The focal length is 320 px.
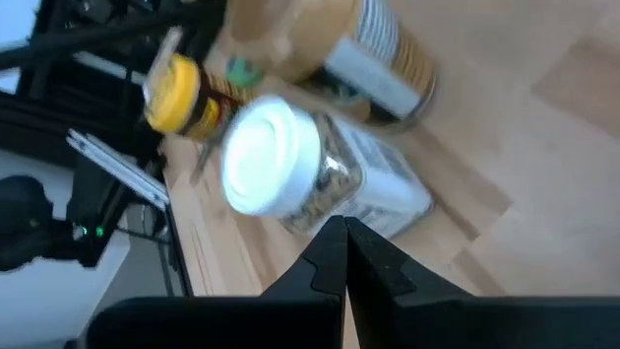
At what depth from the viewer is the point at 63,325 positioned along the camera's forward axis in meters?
2.59

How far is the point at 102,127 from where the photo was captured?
0.44 m

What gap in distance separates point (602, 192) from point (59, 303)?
3257 mm

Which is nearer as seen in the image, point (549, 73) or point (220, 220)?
point (549, 73)

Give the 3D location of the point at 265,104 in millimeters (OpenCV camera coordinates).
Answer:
(-17, -26, 119)

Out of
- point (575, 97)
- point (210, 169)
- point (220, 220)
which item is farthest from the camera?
point (210, 169)

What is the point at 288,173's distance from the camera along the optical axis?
10.5 cm

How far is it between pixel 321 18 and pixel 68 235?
618mm

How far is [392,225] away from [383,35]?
91 millimetres

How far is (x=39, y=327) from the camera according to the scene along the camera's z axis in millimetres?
2495

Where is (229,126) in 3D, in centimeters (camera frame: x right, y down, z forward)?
(-5.4, -3.2, 21.7)

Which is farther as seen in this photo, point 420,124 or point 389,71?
point 420,124

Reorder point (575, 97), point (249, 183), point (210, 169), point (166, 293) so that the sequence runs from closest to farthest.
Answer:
point (249, 183) < point (575, 97) < point (210, 169) < point (166, 293)

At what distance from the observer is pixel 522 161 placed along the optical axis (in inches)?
5.96

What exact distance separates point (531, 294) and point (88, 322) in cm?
346.3

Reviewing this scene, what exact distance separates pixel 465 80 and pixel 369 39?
77mm

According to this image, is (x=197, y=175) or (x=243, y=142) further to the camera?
(x=197, y=175)

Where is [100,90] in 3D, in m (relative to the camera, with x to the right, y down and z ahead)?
(-1.495, -0.602, 2.283)

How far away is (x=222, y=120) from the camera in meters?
0.21

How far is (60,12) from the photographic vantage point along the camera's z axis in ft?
7.33

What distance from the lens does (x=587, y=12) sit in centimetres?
14.6

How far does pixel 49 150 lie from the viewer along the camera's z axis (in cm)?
227.6

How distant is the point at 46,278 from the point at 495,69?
301.5 centimetres
